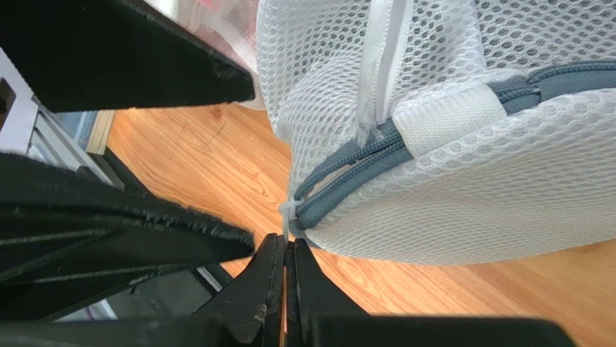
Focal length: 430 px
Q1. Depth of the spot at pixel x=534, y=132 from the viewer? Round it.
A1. around 0.12 m

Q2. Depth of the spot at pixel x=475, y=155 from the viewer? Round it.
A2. around 0.12 m

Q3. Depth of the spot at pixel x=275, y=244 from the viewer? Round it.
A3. around 0.13 m

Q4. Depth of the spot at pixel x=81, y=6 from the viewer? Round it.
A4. around 0.13 m

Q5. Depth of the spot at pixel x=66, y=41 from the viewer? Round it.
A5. around 0.13 m

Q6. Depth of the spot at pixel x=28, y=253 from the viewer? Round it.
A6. around 0.09 m

